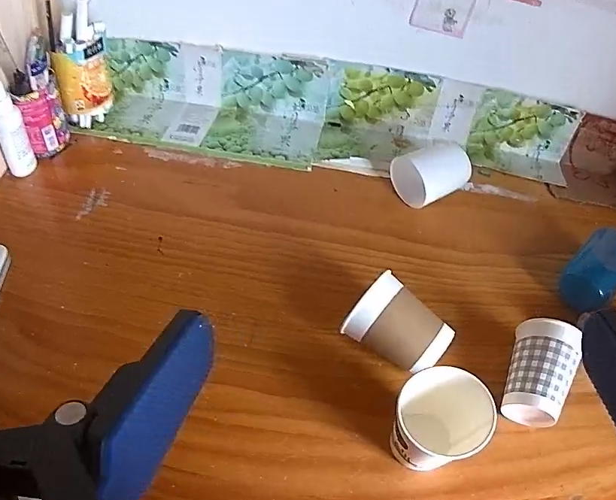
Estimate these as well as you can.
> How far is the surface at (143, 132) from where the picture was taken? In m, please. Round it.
Depth: 0.60 metres.
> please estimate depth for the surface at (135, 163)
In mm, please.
564 millimetres.
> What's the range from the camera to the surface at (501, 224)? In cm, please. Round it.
Maybe 54 centimetres.
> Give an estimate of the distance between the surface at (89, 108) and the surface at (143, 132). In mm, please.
Roughly 87 millimetres in a straight line.
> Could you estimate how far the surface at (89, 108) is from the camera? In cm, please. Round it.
It's roughly 57 centimetres from the lens.
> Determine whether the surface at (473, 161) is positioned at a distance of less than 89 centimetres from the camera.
Yep
